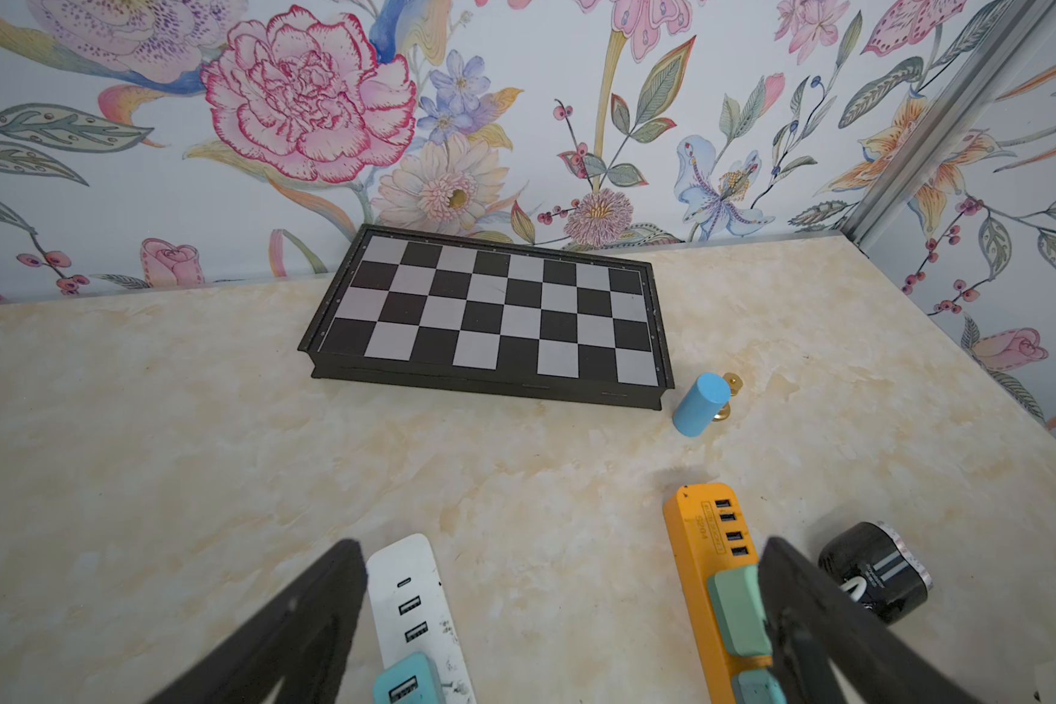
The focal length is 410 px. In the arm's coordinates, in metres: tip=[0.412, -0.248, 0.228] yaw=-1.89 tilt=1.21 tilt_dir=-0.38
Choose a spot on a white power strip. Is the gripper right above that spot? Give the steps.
White power strip: pixel (409, 594)
Going straight down, the gripper lands at: (507, 666)
Offset right in the picture ≈ -0.064 m
Offset up in the picture ≈ 0.031 m
Picture right, in the arm's axes = (cos(yaw), sin(yaw)) = (cos(-1.89), sin(-1.89)) = (-0.314, -0.949)
Picture up, in the arm's axes = (-sin(yaw), cos(yaw)) = (0.949, -0.314)
Move = offset right × picture right + offset up × picture up = -0.064 × (-0.314, -0.949) + 0.031 × (0.949, -0.314) = (0.050, 0.051) m
New position = tip + move = (0.412, -0.248) + (0.050, 0.051) = (0.462, -0.197) m
Length of the move = √(0.050² + 0.051²) = 0.071 m
Lined up (within 0.02 m)? 0.071 ≥ 0.02, so no
